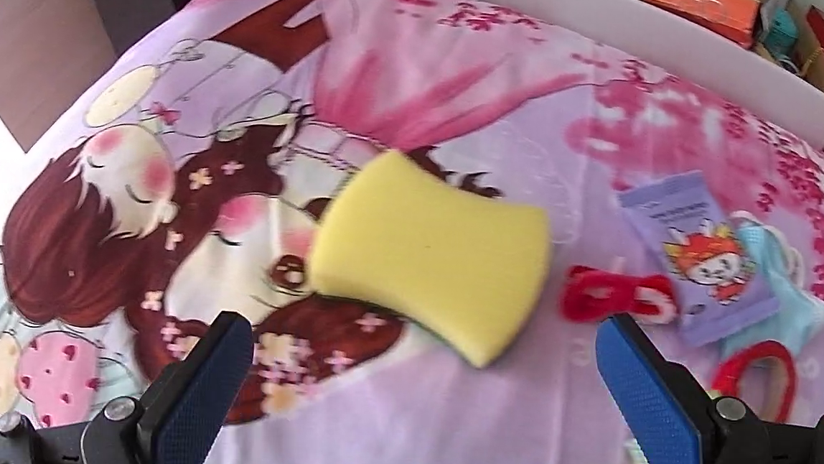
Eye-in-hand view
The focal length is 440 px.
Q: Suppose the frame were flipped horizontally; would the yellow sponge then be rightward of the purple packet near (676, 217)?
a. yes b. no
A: a
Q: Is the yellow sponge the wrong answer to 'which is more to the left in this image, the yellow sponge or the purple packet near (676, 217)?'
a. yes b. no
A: b
